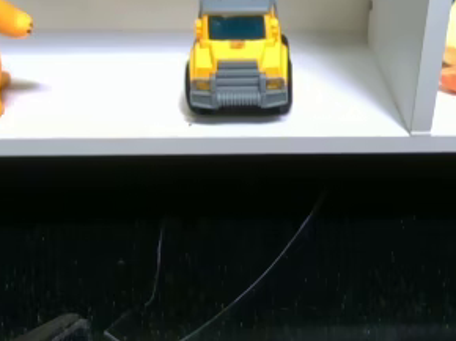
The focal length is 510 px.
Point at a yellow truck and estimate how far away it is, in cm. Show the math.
Position in the image: (238, 80)
Endpoints: (195, 43), (286, 43)
Apparent size = 286 − 195 = 91 px
True size ≈ 5.1 cm
Depth = focal length × true size ÷ apparent size = 510 × 5.1 ÷ 91 = 28.6 cm
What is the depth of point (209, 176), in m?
0.435
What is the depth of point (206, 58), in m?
0.280
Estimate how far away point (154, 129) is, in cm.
29.3
